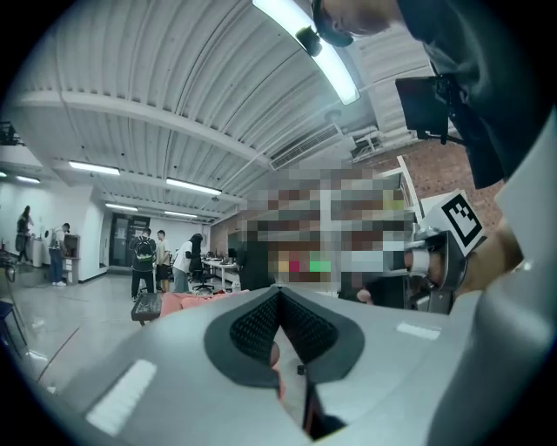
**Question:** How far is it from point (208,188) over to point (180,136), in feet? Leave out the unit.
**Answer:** 4.0

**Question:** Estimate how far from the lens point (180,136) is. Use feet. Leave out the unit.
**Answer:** 5.2

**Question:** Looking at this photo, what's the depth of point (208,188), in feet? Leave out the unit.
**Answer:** 8.6

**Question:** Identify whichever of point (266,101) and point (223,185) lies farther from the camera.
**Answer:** point (223,185)

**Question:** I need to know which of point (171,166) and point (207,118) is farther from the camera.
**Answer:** point (171,166)

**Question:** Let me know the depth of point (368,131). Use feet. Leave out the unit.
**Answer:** 4.7

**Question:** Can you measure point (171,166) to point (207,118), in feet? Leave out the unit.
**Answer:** 5.1

